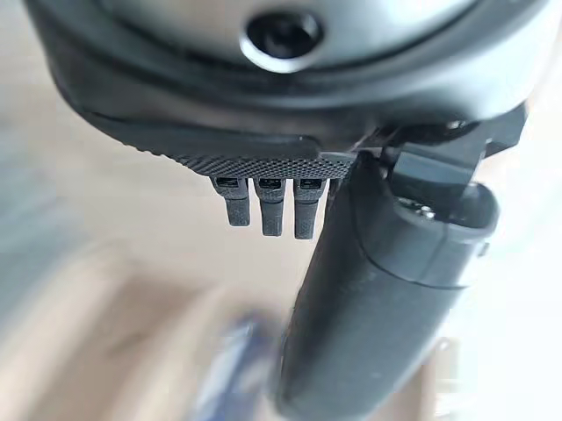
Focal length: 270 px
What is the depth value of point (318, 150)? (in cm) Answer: 6.2 cm
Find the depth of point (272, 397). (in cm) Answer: 9.0 cm
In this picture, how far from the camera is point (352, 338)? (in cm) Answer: 6.8 cm
